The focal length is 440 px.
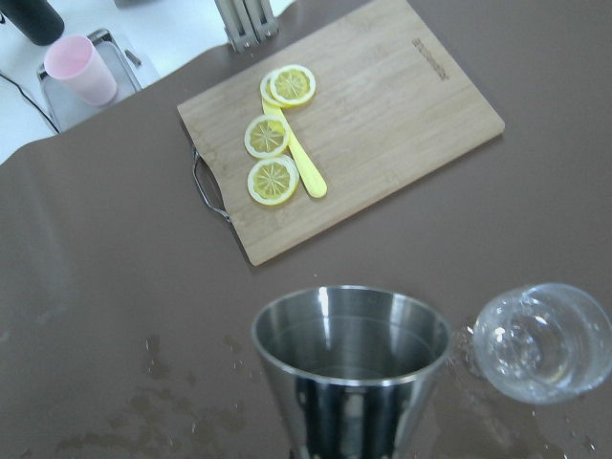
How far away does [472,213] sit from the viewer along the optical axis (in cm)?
49.5

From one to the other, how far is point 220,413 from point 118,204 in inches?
11.35

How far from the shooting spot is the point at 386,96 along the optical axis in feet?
1.77

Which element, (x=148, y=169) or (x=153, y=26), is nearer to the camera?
(x=148, y=169)

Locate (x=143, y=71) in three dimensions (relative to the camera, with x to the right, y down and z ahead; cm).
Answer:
(-27.9, -27.6, 76.3)

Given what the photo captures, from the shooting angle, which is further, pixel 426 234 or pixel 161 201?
pixel 161 201

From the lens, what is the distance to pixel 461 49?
564 mm

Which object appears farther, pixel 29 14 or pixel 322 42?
pixel 29 14

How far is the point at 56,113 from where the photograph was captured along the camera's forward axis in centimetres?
71.4

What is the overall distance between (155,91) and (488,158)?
44.3 centimetres

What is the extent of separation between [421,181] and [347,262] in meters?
0.13

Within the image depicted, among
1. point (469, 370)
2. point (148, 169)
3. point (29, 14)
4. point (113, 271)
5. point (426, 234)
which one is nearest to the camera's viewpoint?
point (469, 370)

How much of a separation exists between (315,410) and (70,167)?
1.764 feet

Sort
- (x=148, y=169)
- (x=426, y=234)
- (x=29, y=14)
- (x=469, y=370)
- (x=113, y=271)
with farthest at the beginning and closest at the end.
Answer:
(x=29, y=14) > (x=148, y=169) > (x=113, y=271) > (x=426, y=234) > (x=469, y=370)

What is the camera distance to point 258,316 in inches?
8.78

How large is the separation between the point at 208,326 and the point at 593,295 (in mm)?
405

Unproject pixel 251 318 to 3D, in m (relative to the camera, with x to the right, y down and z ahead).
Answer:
(-0.061, 0.097, 0.494)

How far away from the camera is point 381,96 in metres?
0.54

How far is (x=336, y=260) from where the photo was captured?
1.643 feet

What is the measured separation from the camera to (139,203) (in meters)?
0.56

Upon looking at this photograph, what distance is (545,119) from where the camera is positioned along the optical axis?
1.699 ft

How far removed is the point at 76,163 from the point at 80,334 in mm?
230

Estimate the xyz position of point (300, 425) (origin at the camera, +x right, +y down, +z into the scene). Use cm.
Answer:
(-0.3, 8.8, 20.3)
